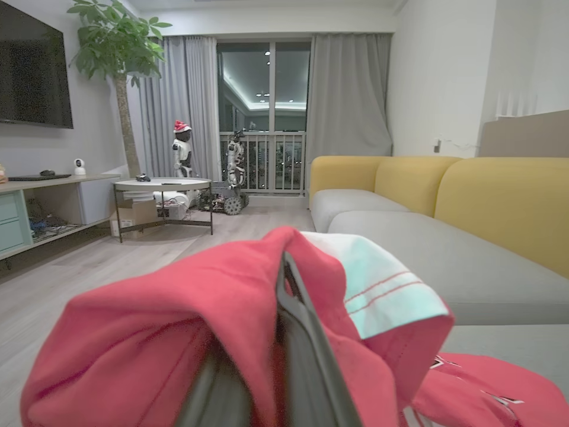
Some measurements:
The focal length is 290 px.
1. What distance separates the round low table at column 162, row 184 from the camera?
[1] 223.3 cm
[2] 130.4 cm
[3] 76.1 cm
[1]
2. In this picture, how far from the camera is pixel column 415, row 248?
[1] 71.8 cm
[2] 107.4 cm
[2]
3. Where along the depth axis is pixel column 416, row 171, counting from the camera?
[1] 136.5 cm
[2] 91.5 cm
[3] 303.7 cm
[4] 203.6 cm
[4]
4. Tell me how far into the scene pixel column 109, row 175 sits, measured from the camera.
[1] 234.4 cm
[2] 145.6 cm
[1]
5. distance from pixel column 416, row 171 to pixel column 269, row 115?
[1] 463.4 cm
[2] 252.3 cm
[2]
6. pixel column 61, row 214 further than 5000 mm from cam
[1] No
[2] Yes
[1]
